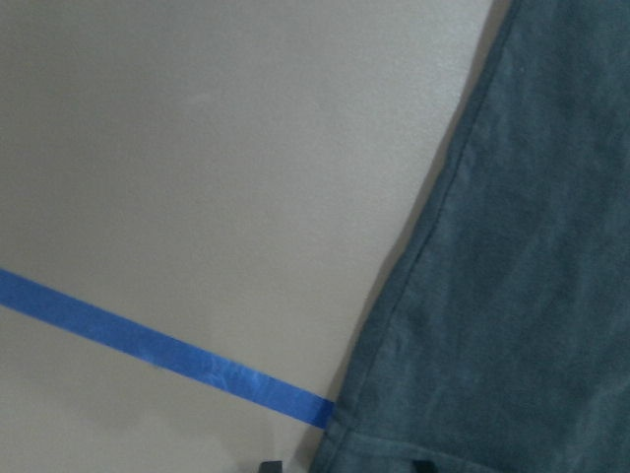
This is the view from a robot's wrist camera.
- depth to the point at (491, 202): 17.3 cm
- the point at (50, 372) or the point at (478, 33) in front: the point at (50, 372)
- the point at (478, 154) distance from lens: 17.0 cm
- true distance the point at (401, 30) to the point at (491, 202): 7.1 cm
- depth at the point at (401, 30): 16.2 cm
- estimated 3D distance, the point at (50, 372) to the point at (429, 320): 12.7 cm
